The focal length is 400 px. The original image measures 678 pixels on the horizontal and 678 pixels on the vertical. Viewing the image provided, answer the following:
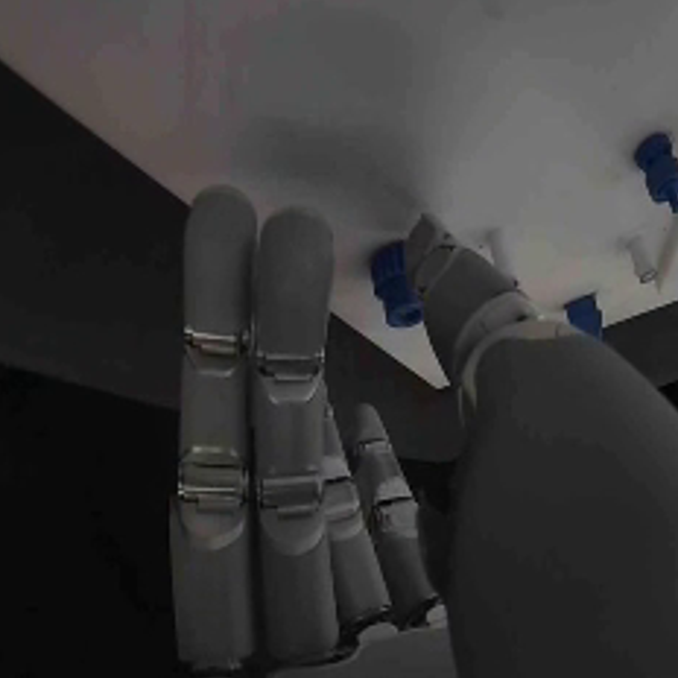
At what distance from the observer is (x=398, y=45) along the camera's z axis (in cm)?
8.0

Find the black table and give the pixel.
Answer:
(10, 279)

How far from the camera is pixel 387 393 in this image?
0.997 feet

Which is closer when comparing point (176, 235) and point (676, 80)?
point (676, 80)

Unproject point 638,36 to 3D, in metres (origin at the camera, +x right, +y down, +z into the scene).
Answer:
(0.069, -0.066, 0.070)

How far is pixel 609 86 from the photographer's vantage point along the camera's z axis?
0.274 feet

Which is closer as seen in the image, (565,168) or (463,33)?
(463,33)

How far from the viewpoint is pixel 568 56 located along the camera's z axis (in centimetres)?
7.9

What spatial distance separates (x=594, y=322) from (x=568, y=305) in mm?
18

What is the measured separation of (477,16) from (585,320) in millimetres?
162

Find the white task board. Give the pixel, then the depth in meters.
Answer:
(507, 77), 0.086 meters

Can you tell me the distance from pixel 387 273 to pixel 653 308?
0.209 m

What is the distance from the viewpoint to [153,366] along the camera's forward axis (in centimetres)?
20.4

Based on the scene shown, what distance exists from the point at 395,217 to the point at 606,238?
0.098 metres

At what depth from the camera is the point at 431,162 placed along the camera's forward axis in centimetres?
11.1

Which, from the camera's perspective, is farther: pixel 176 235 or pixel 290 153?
pixel 176 235

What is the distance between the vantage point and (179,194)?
0.111 metres

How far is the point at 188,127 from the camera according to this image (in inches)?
3.67

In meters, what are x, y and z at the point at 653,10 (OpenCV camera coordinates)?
(0.069, -0.069, 0.063)
